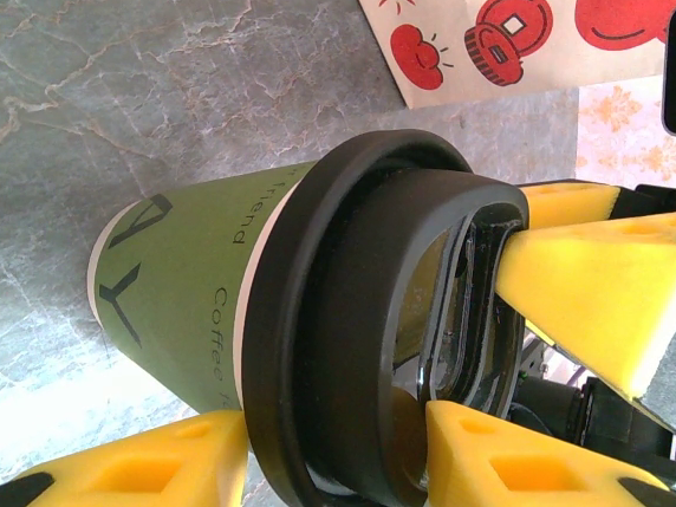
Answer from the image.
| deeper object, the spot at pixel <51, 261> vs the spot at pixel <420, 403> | the spot at pixel <51, 261> |
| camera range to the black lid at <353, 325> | 7.6 cm |
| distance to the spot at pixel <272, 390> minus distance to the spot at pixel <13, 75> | -5.7 cm |
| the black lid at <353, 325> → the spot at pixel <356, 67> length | 21.0 cm |
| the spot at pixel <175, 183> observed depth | 17.5 cm |
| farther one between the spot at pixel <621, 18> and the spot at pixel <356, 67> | the spot at pixel <356, 67> |
